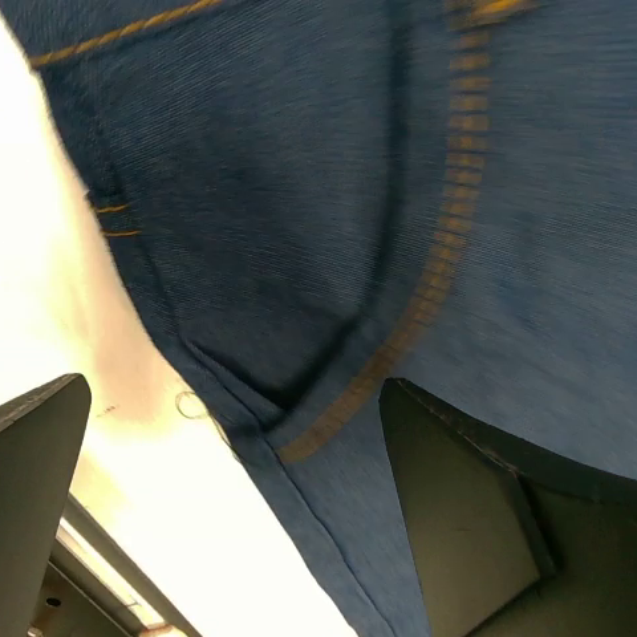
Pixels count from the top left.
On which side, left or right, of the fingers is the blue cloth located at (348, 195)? right
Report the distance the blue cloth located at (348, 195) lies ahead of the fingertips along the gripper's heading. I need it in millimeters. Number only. 24
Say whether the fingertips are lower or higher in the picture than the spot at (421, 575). higher
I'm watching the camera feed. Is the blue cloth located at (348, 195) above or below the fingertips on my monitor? above
